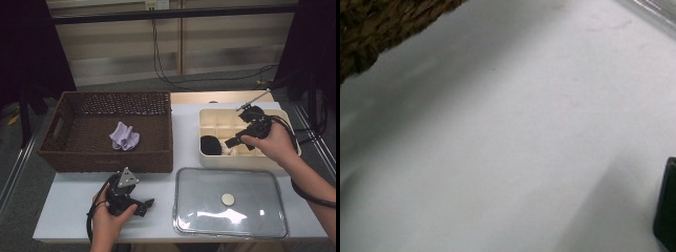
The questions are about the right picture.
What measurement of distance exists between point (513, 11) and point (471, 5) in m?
0.017

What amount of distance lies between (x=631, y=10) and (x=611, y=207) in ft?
0.275

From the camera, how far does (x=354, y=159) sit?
97 millimetres

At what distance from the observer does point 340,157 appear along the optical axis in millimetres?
97

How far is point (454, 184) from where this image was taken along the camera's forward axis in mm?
98

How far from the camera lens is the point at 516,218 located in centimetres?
9.6

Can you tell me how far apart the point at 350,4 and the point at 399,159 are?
47 mm

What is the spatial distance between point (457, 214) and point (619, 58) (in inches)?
3.25

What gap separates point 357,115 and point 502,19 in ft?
0.218

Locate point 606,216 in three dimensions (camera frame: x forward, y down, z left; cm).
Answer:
(10.0, 2.6, -2.8)

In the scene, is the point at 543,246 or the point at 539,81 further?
the point at 539,81

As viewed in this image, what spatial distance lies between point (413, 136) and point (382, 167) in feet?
0.046

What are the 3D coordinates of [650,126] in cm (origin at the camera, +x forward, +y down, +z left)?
(11.8, 0.1, -4.6)

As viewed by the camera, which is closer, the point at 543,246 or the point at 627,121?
the point at 543,246

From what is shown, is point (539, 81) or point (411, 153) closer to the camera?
point (411, 153)

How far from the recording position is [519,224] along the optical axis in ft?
0.313

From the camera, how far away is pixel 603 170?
0.353ft

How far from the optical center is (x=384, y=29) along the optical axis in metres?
0.107

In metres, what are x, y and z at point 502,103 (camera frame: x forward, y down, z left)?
(0.115, -0.007, 0.002)

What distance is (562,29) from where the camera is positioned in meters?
0.136

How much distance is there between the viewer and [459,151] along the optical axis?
0.104 m
